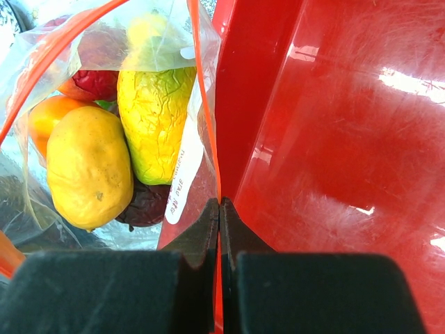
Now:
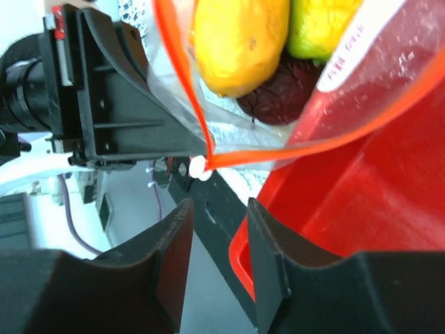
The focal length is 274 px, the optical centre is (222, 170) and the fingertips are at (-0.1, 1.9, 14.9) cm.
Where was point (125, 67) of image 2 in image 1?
out of view
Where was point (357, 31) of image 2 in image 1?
[180, 183]
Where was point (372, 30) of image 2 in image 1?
[187, 184]
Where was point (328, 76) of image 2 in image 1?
[171, 211]
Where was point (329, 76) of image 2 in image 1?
[171, 211]
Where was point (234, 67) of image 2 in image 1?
[89, 215]
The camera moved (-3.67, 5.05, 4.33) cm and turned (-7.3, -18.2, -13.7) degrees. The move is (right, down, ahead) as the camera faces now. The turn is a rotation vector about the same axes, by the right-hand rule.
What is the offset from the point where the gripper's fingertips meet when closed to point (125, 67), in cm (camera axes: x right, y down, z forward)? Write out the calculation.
Match in image 1: out of view, so can't triangulate
Estimated depth ≈ 17.9 cm
Right of the camera = (x - centre x) · depth / focal length = (125 - 222) · 17.9 / 274 = -6.3 cm
Down from the camera = (y - centre y) · depth / focal length = (67 - 170) · 17.9 / 274 = -6.7 cm
From the fingertips = (right, down, depth) - fingertips = (-6.3, -6.7, 17.9) - (-0.1, 1.9, 14.9) = (-6.2, -8.6, 3.0) cm
Between the fingers? no
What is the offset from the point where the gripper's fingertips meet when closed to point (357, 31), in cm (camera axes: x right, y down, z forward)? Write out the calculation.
Match in image 1: (180, 183)
Lens distortion: small
With the camera's turn undone = (180, 183) rotated by (7.3, 18.2, 13.7) degrees = (269, 148)
Parallax in y = 148 - 31 = 117 px
Pixels from centre = 148 - 170 = -22 px
Depth = (focal length · move down - pixels from centre · move ahead) / parallax = (274 · 5.05 - (-22) · 4.33) / 117 = (1383.7 - (-95.26)) / 117 = 1478.96 / 117 = 12.6 cm
Right of the camera = (x - centre x) · depth / focal length = (357 - 222) · 12.6 / 274 = 6.2 cm
Down from the camera = (y - centre y) · depth / focal length = (31 - 170) · 12.6 / 274 = -6.4 cm
From the fingertips = (right, down, depth) - fingertips = (6.2, -6.4, 12.6) - (-0.1, 1.9, 14.9) = (6.3, -8.3, -2.3) cm
Between the fingers? no
